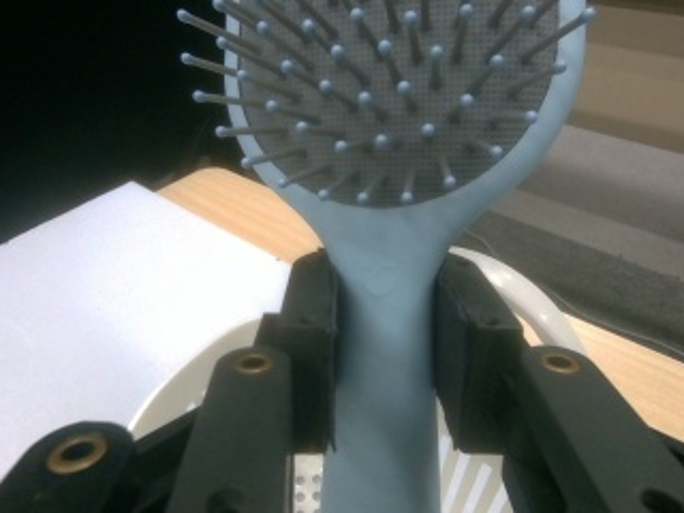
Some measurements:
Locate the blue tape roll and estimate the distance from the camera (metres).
no blue tape roll in view
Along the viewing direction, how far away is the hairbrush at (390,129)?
0.085 m
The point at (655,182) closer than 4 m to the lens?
yes
